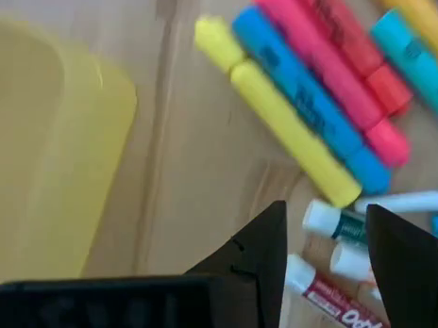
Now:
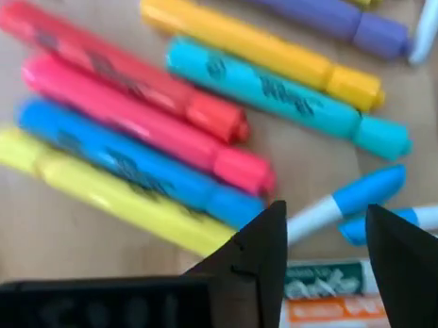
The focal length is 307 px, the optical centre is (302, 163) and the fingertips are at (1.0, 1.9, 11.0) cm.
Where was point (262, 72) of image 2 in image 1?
out of view
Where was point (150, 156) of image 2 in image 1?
[326, 101]
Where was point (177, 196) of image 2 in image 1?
[331, 140]
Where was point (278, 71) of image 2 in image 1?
out of view
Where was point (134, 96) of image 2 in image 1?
[333, 44]
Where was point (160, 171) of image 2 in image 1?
[328, 115]
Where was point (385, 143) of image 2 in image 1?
out of view
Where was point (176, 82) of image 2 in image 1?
[373, 48]
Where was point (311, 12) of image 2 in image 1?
out of view
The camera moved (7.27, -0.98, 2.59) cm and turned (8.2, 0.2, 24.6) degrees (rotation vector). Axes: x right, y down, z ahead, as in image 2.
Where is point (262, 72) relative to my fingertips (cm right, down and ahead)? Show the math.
Match in image 1: out of view, so can't triangulate
Estimated depth ≈ 15.0 cm
Right of the camera = (x − centre x) × depth / focal length = (262 − 302) × 15.0 / 307 = -2.0 cm
Down from the camera = (y − centre y) × depth / focal length = (72 − 163) × 15.0 / 307 = -4.4 cm
From the fingertips = (right, down, depth) − fingertips = (-2.0, -4.4, 15.0) − (1.0, 1.9, 11.0) = (-3.0, -6.3, 4.0) cm
Is that point where the fingertips would close? no
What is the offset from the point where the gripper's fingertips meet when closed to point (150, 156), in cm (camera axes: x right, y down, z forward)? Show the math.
Match in image 1: (326, 101)
Lens distortion: small
Without the rotation = (326, 101) rotated by (-8.2, -0.2, -24.6) degrees = (306, 140)
Disparity in x = 306 − 150 = 156 px
Pixels from centre = 306 − 302 = 4 px
Depth = (focal length × move right − pixels from centre × move ahead) / disparity = (307 × 7.27 − 4 × 2.59) / 156 = (2231.89 − 10.36) / 156 = 2221.53 / 156 = 14.2 cm
Right of the camera = (x − centre x) × depth / focal length = (150 − 302) × 14.2 / 307 = -7.0 cm
Down from the camera = (y − centre y) × depth / focal length = (156 − 163) × 14.2 / 307 = -0.3 cm
From the fingertips = (right, down, depth) − fingertips = (-7.0, -0.3, 14.2) − (1.0, 1.9, 11.0) = (-8.0, -2.2, 3.2) cm
Is that point where the fingertips would close? no
